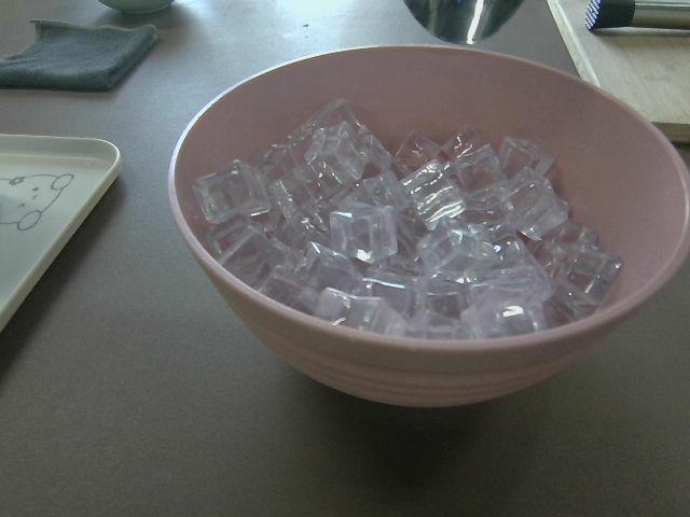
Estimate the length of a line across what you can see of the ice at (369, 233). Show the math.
Actual size ≈ 2.9 cm
Opposite edges: (330, 233), (395, 233)
Apparent size = 395 − 330 = 65 px
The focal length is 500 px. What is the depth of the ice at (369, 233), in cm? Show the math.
Depth = focal length × actual size ÷ apparent size = 500 × 2.9 ÷ 65 = 22.3 cm
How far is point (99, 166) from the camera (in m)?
0.36
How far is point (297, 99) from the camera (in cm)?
25.7
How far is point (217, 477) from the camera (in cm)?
20.8
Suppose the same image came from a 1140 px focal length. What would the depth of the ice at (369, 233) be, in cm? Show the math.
Depth = focal length × actual size ÷ apparent size = 1140 × 2.9 ÷ 65 = 50.9 cm
